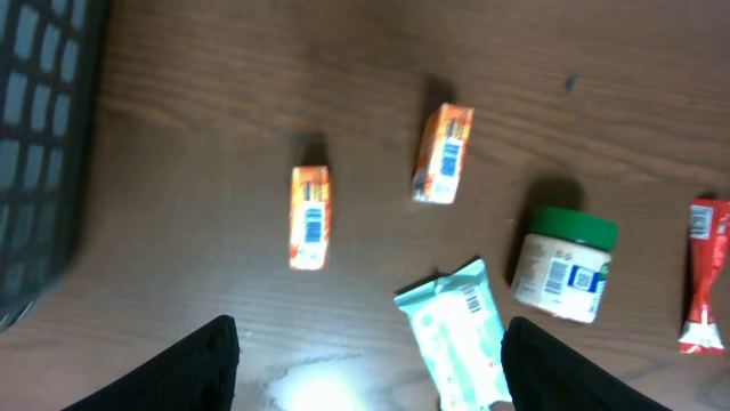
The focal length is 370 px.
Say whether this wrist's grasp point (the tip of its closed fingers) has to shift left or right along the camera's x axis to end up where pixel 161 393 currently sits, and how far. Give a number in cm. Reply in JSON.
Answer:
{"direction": "left", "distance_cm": 3.5}

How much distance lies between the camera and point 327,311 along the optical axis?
1.060 ft

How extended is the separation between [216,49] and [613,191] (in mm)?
387

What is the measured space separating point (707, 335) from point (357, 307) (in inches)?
14.02

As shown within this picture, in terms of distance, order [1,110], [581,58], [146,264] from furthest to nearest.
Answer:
[581,58] > [146,264] > [1,110]

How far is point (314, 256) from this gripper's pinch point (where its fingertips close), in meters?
0.18

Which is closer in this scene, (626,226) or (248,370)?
(248,370)

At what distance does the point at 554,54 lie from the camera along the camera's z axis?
0.35 m

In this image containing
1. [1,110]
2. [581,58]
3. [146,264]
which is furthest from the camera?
[581,58]

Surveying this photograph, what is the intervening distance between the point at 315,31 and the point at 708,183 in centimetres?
41.7

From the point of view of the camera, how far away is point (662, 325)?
371 mm

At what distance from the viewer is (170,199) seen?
0.993 ft

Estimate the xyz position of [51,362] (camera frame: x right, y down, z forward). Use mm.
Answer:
(-252, 125, 293)

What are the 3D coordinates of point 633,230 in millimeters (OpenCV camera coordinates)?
(264, 24, 364)

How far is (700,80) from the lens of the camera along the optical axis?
1.216ft

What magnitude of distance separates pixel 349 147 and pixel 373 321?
154mm

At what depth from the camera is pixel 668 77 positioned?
0.36 metres

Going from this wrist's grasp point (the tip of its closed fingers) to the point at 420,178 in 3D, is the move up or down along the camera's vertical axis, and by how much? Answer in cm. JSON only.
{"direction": "up", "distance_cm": 5.6}

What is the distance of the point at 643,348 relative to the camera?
368 millimetres

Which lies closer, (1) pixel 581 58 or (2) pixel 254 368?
(2) pixel 254 368

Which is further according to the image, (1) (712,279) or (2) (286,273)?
(1) (712,279)

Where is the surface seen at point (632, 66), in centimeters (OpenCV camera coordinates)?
(26.0, -13.7, 36.0)

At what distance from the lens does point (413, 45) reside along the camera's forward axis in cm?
32.8

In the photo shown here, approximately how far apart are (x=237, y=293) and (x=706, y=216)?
0.45 m

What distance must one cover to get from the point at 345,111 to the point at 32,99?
0.21 metres

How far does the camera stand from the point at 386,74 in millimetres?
325

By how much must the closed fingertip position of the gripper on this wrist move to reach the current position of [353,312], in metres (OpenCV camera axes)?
(-0.012, 0.060, 0.231)
